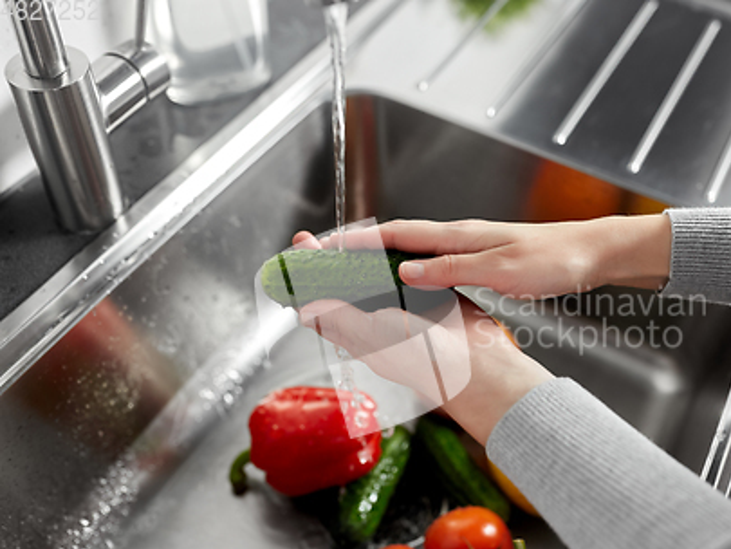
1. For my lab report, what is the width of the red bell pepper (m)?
Probably around 0.079 metres.
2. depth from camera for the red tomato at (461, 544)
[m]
About 0.757 metres.
